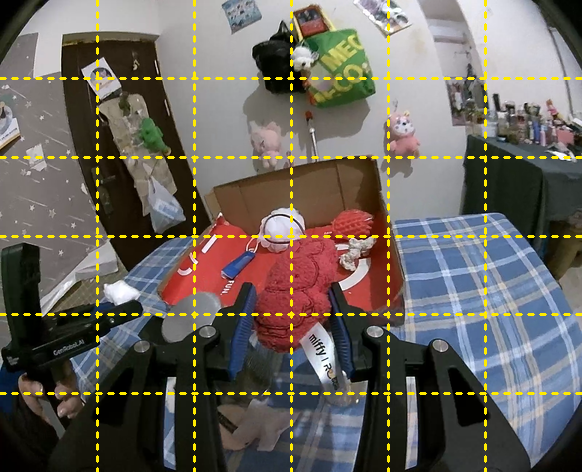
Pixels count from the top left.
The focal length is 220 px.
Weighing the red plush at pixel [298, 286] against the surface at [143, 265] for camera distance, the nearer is the red plush at pixel [298, 286].
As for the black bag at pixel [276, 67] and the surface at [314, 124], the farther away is the surface at [314, 124].
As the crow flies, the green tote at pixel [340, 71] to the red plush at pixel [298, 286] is 102.3 cm.
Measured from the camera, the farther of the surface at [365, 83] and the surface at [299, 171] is the surface at [365, 83].
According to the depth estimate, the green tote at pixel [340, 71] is 78.6 cm from the camera.
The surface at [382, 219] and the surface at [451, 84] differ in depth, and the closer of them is the surface at [382, 219].
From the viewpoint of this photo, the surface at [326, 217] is 45.8 cm away.
